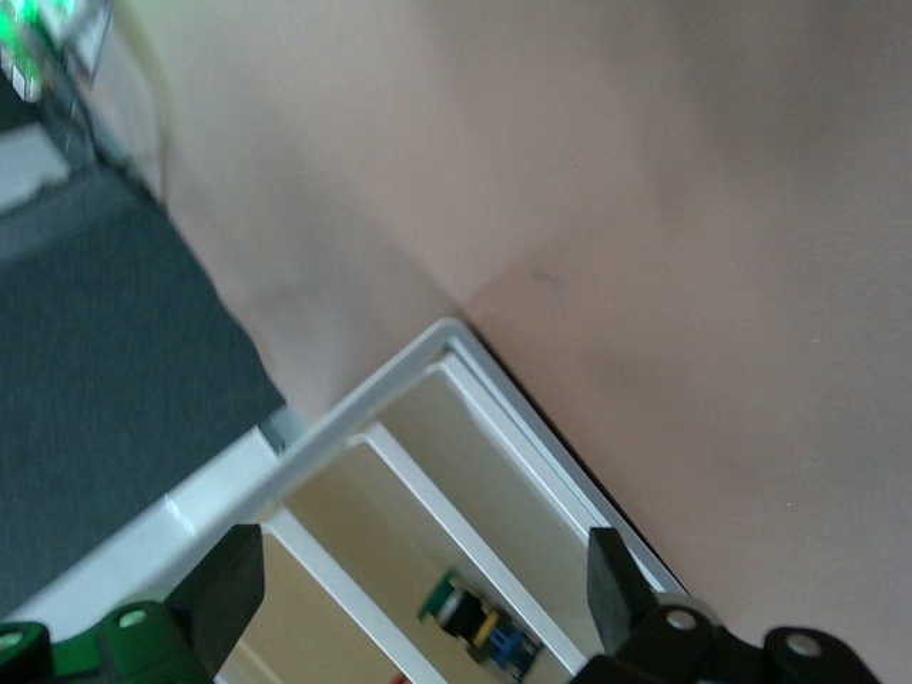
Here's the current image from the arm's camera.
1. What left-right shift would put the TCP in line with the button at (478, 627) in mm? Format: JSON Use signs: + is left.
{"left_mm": -21}
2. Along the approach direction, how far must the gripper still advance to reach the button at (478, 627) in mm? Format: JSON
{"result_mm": 175}
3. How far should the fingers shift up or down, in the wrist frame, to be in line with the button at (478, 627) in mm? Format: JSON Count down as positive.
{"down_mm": 132}
